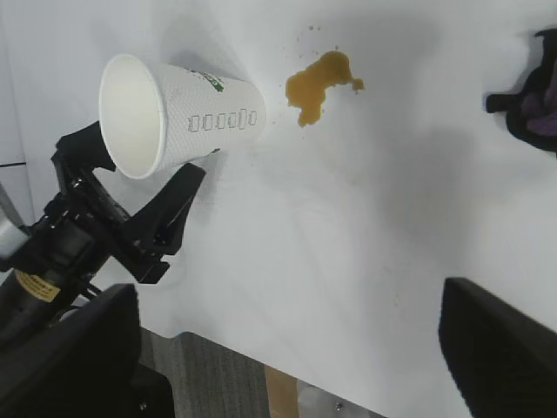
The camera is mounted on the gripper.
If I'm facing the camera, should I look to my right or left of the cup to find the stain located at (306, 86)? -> left
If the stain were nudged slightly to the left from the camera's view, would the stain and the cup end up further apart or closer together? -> closer together
